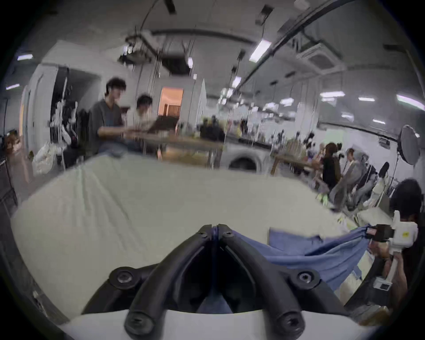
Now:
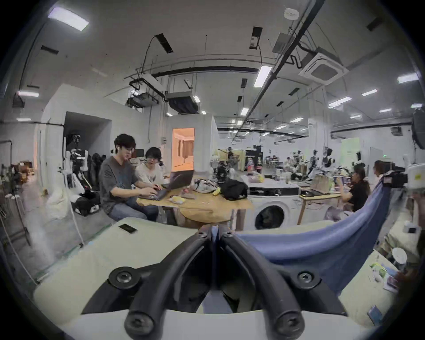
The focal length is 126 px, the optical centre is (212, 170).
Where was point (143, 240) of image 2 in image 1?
[129, 165]
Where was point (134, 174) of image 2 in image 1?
[122, 117]
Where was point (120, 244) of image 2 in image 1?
[109, 167]
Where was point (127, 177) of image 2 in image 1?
[114, 120]
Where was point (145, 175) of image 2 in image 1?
[134, 121]
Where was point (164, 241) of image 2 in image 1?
[147, 166]
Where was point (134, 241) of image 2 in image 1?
[122, 165]
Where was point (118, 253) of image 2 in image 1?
[107, 172]
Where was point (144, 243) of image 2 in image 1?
[130, 166]
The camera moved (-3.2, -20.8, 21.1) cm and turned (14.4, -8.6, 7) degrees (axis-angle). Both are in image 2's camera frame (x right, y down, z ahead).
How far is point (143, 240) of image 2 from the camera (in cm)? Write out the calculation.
Match in image 1: (129, 165)
Lens distortion: too large to triangulate
Depth by eye ≈ 64.8 cm
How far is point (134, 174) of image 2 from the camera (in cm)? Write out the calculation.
Match in image 1: (122, 117)
Lens distortion: too large to triangulate
Depth by eye ≈ 132.3 cm
